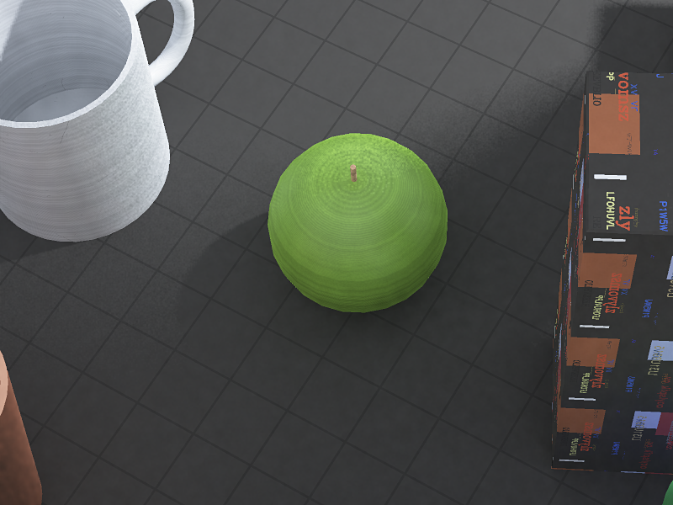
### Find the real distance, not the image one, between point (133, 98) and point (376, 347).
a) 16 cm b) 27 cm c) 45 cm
a

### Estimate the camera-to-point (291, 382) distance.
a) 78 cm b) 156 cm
a

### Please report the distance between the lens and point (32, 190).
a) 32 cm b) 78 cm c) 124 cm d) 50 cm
b

